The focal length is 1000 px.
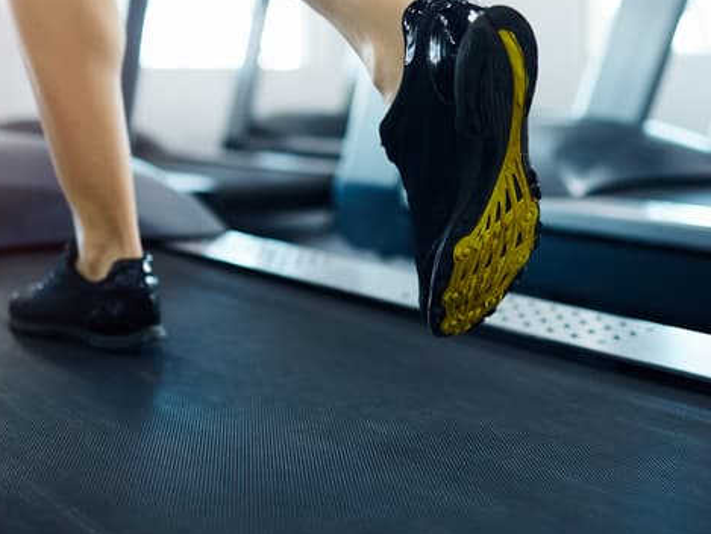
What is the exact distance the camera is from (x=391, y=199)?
2233 mm

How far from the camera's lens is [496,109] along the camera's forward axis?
0.78 metres

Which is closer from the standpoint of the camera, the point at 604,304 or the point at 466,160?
the point at 466,160

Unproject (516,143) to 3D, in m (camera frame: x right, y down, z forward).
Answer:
(0.13, -0.10, 0.80)

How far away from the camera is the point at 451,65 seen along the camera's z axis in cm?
76

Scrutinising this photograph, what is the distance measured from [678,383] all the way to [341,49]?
474 centimetres

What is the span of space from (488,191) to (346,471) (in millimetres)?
243

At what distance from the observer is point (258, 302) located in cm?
141

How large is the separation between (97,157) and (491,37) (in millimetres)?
472

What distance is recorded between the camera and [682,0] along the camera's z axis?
8.99ft

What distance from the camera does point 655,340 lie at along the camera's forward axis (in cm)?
115

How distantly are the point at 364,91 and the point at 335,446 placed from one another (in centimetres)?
169

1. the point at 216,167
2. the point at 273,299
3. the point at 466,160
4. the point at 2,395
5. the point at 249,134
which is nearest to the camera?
the point at 466,160

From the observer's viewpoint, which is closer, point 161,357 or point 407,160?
point 407,160

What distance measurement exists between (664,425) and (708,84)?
458 cm

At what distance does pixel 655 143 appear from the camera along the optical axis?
2.41 m

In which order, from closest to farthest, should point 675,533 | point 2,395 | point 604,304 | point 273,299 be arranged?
point 675,533, point 2,395, point 273,299, point 604,304

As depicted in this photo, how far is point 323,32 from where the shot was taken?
17.9ft

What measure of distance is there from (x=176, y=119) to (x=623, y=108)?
2620 mm

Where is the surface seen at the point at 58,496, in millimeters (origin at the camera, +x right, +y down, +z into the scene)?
(-213, 164, 718)

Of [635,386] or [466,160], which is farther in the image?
[635,386]

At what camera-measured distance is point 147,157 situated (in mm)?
4017

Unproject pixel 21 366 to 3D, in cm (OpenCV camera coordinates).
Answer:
(-35, 10, 105)
